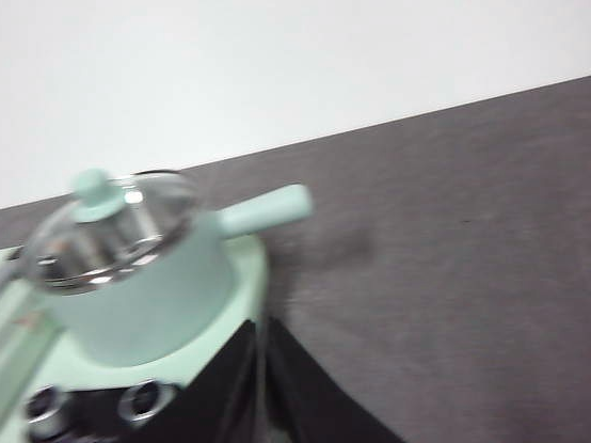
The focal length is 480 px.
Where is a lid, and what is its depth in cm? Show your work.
Position in the image: (120, 221)
Edge pixels: (35, 283), (172, 171)
Size in pixels = √((172 − 35)² + (283 − 171)²) = 177 px
Actual size ≈ 15.1 cm
Depth = focal length × actual size / size in pixels = 480 × 15.1 / 177 = 40.9 cm
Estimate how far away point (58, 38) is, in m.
0.75
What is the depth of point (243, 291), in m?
0.42
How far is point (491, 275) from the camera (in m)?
0.42
